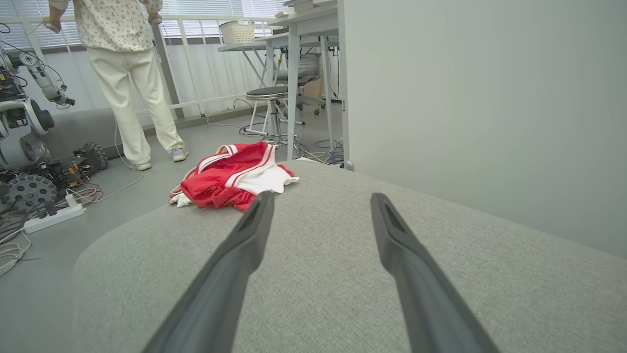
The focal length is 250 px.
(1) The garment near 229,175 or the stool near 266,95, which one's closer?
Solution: The garment
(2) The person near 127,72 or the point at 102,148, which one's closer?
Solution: The person near 127,72
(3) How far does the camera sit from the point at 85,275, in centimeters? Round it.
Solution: 34 centimeters
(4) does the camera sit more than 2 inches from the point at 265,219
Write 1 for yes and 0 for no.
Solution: 1
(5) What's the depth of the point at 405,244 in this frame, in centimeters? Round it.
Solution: 8 centimeters
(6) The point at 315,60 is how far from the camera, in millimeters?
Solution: 2598 millimeters
